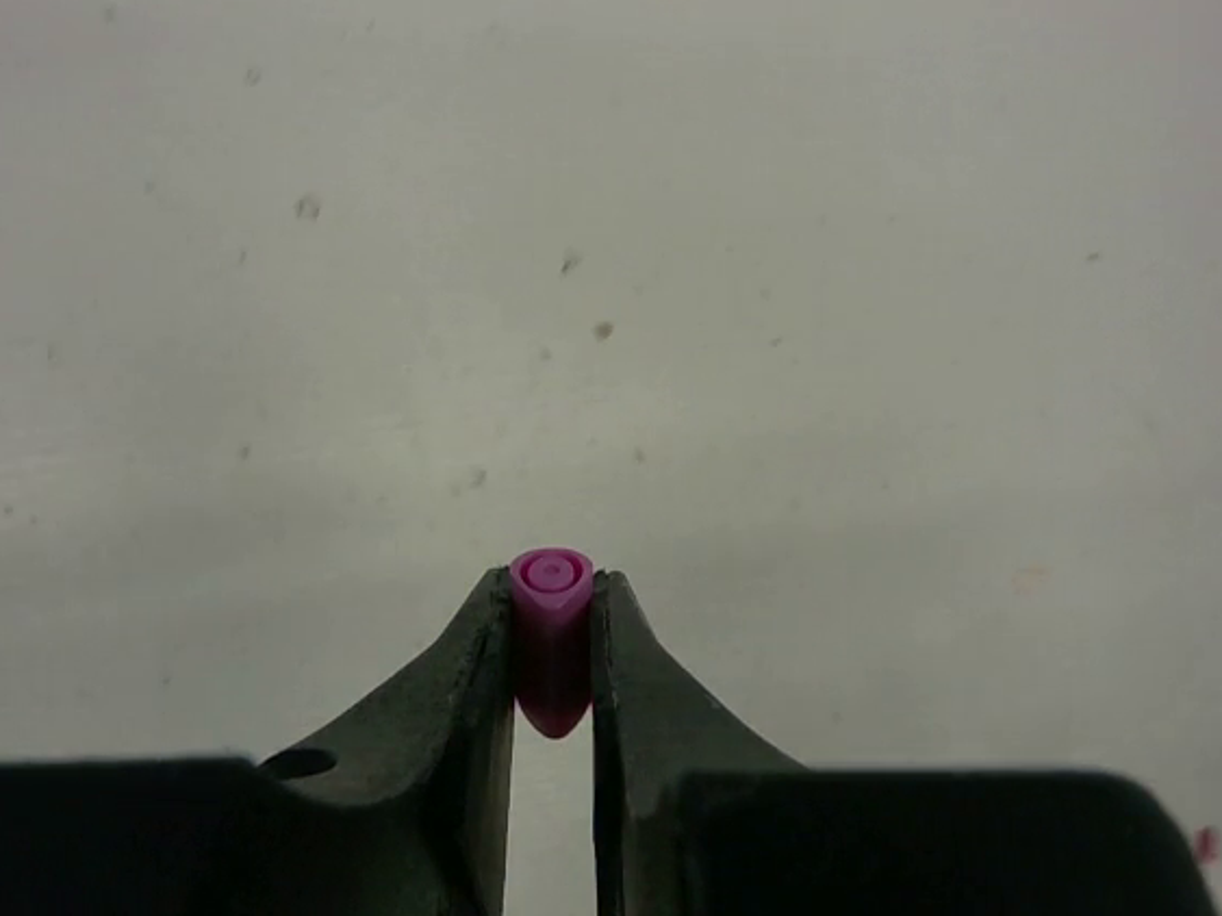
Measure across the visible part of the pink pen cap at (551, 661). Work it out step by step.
Actual size ~ 3.1 cm
Opposite edges: (551, 548), (551, 736)
Size in the image = 736 - 548 = 188 px
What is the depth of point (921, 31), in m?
0.367
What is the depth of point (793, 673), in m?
0.326
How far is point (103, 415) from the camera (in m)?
0.253
